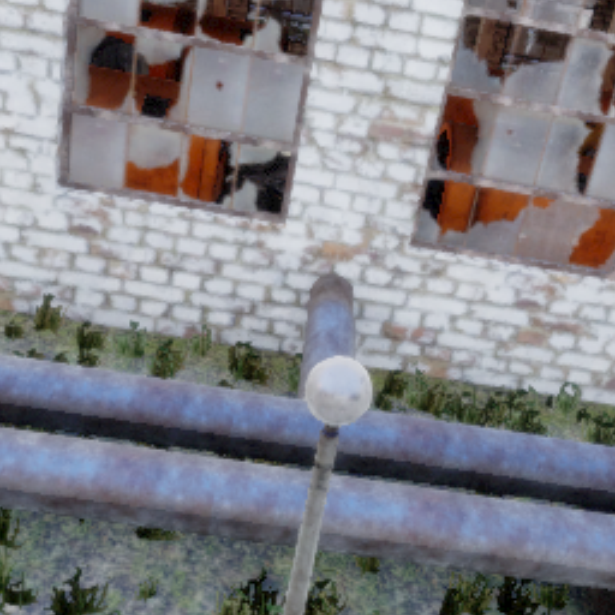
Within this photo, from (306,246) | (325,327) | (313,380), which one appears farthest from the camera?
(306,246)

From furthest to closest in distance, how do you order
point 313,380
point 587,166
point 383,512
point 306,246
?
point 587,166 > point 306,246 > point 383,512 > point 313,380

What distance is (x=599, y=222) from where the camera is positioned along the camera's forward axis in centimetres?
1251

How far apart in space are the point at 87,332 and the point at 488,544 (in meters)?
5.74

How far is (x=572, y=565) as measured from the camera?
6.21 metres

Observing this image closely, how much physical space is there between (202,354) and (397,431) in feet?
12.4

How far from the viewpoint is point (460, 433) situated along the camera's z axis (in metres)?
7.21

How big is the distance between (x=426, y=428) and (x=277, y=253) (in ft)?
11.9

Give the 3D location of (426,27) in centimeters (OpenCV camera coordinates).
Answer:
(141, -330, 861)

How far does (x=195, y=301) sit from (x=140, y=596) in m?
4.37

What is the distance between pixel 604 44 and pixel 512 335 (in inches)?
771

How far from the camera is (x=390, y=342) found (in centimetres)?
1045

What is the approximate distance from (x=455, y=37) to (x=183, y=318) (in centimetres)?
503

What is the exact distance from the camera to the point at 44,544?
711 centimetres

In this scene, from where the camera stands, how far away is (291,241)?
9.88 meters

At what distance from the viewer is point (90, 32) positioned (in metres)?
22.1

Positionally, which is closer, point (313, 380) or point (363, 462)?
point (313, 380)

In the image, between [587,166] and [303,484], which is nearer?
[303,484]

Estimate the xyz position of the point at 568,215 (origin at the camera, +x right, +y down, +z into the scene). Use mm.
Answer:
(4413, -1591, 12498)

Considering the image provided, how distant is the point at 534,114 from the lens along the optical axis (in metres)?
22.4

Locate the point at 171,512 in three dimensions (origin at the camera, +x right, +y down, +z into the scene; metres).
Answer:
(-1.00, 1.52, 6.15)

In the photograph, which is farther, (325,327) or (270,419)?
(325,327)

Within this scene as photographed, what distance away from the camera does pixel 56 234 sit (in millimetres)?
10015
